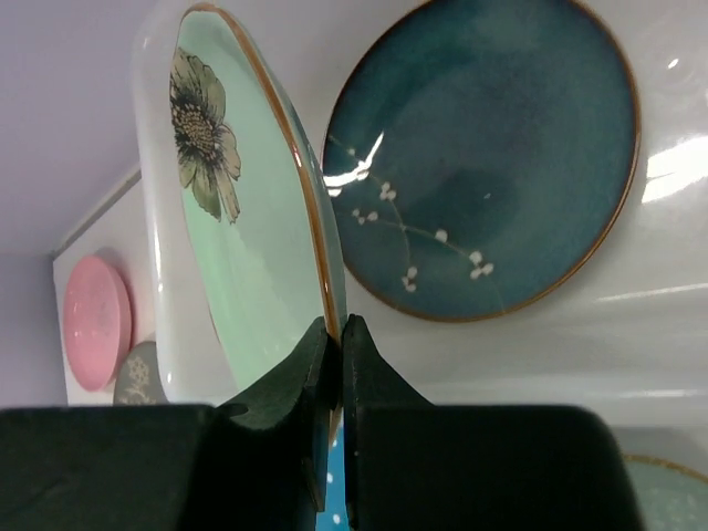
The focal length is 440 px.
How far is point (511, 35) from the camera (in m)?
0.270
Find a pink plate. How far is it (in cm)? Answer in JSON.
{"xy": [96, 304], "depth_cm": 65.8}
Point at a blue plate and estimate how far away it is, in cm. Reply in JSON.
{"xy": [480, 157], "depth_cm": 28.2}
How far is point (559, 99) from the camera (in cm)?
25.3
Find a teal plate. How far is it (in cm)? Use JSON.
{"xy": [672, 491], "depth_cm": 21.4}
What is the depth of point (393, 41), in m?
0.317
